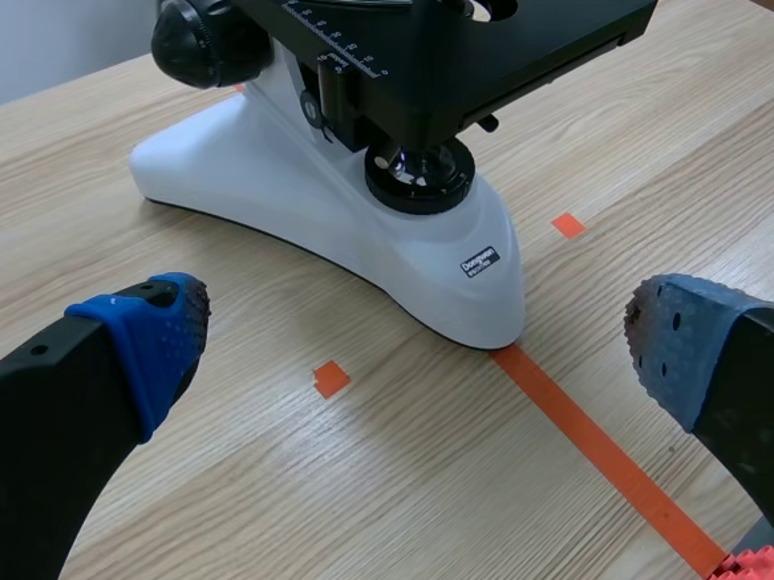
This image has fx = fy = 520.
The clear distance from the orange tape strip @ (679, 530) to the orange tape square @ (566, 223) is 10.8 centimetres.
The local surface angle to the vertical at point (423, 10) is 89 degrees.
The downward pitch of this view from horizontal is 56 degrees.
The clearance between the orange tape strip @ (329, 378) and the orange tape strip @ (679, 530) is 9.1 centimetres.
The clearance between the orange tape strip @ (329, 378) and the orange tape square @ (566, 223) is 19.7 centimetres.
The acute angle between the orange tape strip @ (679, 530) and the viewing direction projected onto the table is 40 degrees.
